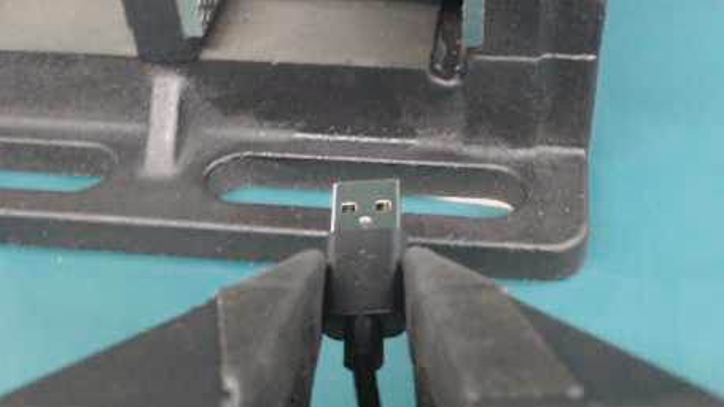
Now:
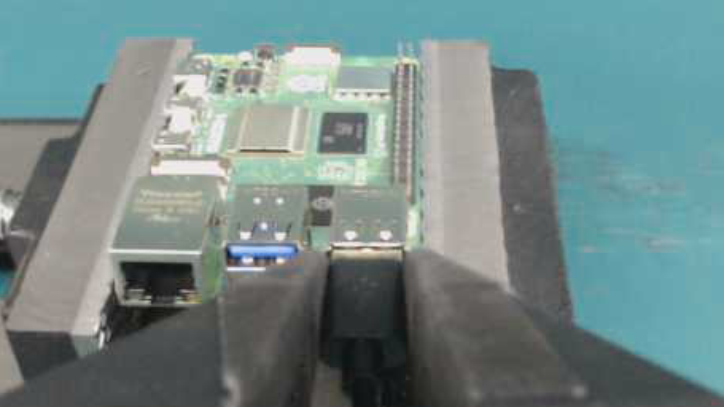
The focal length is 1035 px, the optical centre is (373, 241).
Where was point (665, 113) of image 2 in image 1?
out of view
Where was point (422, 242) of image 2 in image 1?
out of view
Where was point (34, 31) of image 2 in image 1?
out of view
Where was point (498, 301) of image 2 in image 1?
on the gripper
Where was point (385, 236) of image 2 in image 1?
out of view
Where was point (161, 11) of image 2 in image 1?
out of view
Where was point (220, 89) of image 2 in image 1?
out of view
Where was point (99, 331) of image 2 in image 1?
out of view
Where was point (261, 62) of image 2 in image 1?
out of view
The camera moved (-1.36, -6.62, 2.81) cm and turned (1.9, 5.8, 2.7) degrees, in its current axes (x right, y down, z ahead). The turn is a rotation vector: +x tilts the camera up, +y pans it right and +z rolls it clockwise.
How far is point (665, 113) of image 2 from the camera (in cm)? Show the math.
Match in image 1: out of view, so can't triangulate
Estimated depth ≈ 32.7 cm
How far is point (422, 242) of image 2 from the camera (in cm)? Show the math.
Match in image 1: out of view, so can't triangulate
Estimated depth ≈ 19.9 cm
